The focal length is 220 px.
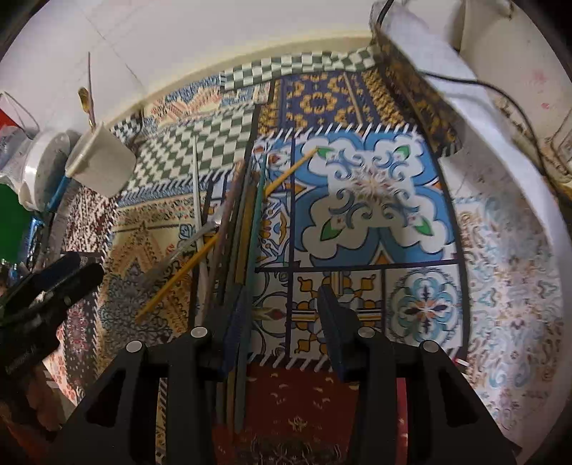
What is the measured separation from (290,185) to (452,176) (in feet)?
0.500

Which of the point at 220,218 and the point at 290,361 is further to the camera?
the point at 220,218

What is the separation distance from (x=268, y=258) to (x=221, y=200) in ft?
0.246

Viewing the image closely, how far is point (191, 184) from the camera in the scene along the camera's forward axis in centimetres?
22.1

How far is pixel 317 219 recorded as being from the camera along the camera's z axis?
0.171 meters

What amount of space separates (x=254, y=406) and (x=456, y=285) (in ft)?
0.587

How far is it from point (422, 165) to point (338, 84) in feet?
0.489

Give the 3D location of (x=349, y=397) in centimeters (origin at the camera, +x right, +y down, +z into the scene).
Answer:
(4.9, 11.3, 11.9)

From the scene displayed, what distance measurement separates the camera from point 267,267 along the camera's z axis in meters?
0.168

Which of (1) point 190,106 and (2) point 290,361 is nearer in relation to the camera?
(2) point 290,361

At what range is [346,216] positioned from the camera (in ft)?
0.541

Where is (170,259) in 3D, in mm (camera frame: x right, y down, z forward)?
(-106, 22, 195)

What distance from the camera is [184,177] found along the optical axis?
22.8 centimetres

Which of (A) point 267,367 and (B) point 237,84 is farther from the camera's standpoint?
(B) point 237,84

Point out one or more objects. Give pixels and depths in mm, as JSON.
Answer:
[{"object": "green stick", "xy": [256, 222], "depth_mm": 176}]

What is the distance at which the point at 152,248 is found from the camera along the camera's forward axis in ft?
0.681

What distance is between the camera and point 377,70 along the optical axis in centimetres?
21.2

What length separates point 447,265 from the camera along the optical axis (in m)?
0.131
